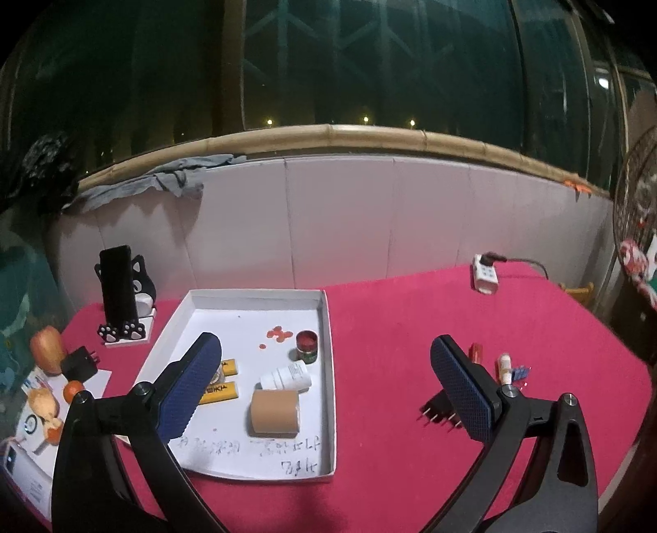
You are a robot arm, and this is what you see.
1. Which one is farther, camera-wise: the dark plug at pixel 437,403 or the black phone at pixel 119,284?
the black phone
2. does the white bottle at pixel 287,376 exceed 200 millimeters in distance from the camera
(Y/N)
Y
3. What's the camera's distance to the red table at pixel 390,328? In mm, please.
392 millimeters
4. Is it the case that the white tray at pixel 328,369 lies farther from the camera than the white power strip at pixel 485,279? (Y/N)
N
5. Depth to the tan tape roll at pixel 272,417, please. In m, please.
0.217 meters
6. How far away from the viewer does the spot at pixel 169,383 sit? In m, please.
0.067 meters
